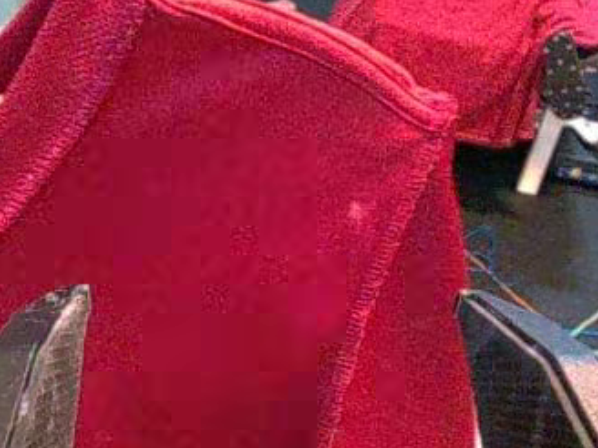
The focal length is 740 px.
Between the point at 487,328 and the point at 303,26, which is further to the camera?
the point at 303,26

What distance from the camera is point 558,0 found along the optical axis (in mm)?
1236

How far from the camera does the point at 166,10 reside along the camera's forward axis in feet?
0.550

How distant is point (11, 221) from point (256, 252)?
0.068 meters

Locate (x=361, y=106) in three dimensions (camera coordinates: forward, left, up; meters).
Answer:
(0.201, -0.017, 0.032)

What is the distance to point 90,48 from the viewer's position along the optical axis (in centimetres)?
16.2

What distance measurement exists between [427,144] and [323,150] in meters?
0.031

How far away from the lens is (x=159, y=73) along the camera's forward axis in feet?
0.573

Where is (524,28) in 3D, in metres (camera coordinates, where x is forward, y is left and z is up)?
(1.226, -0.356, 0.315)

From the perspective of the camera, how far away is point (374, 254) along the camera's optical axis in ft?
0.719

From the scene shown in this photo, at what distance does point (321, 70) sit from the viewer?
19.3 cm

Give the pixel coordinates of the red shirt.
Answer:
(164, 263)

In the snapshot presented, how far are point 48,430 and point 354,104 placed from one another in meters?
0.138

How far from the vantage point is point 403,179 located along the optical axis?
0.215 meters

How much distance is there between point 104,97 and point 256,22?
42 mm

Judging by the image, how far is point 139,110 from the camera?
0.582ft
